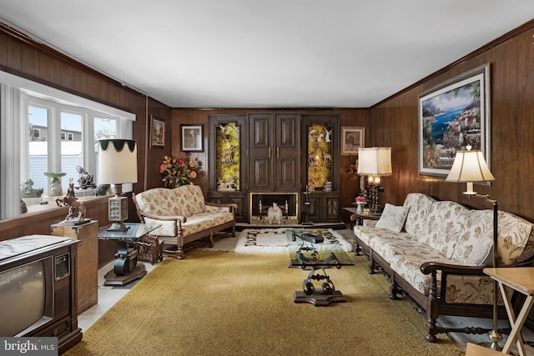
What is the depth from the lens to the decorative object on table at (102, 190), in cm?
463.7
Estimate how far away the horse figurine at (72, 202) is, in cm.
316.9
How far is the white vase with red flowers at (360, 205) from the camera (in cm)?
543.8
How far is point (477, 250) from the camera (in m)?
2.714
